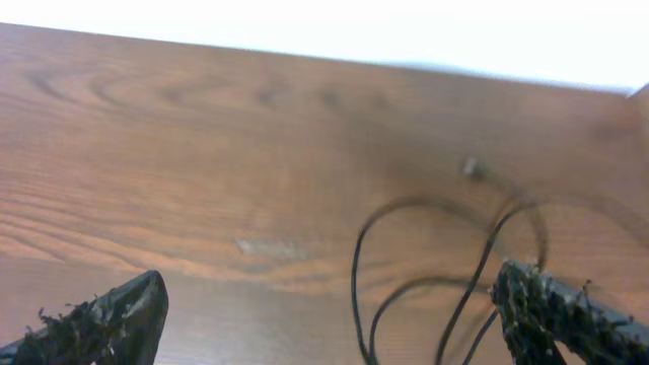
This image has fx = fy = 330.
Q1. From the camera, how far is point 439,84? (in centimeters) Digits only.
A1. 51.6

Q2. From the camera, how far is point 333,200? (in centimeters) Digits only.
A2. 43.4

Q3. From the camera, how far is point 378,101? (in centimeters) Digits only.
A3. 49.8

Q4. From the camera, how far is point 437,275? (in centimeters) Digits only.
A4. 40.3

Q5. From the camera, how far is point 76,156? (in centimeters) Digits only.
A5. 44.0

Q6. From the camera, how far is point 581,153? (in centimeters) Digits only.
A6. 48.0

